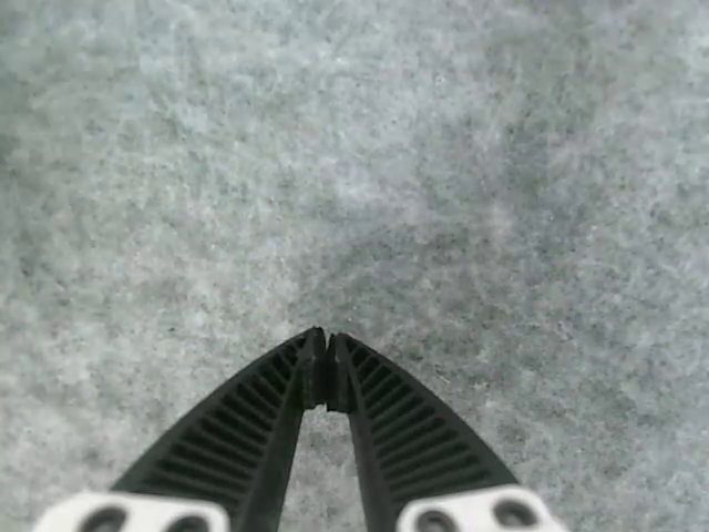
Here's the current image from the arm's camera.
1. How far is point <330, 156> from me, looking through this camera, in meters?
It's 0.131 m away.
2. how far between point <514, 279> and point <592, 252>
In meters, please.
~0.022 m
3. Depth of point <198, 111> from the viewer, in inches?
Close to 5.1 in.
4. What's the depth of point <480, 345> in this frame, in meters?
0.138 m.
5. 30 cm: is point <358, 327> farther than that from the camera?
Nope
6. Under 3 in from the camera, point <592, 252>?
Nope
